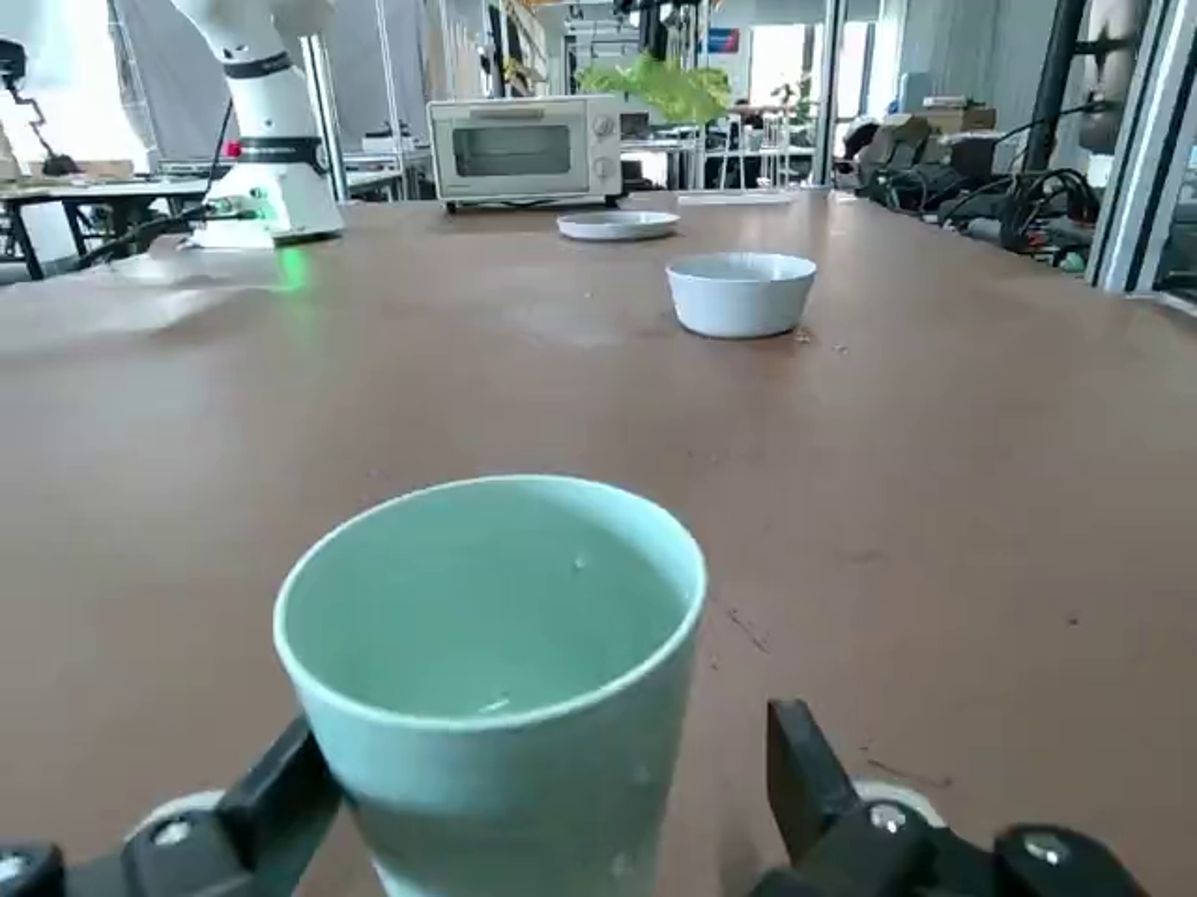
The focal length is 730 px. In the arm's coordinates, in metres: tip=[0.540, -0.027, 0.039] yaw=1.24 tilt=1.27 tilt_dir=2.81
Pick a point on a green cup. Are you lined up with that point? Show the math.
Green cup: pixel (489, 664)
Spot straight below the gripper: (570, 839)
Error right in the image ≈ -0.017 m
Error up in the image ≈ 0.009 m
Image right, in the arm's axes = (cos(yaw), sin(yaw)) = (cos(1.24), sin(1.24)) = (0.325, 0.946)
Image up, in the arm's axes = (-sin(yaw), cos(yaw)) = (-0.946, 0.325)
Move = error right · image right + error up · image up = -0.017 · (0.325, 0.946) + 0.009 · (-0.946, 0.325) = (-0.014, -0.013) m
Goal = tip + move = (0.540, -0.027) + (-0.014, -0.013) = (0.526, -0.040) m
Distance to move = √((-0.014)² + (-0.013)²) = 0.019 m
Lined up (within 0.02 m)? 0.019 < 0.02, so yes
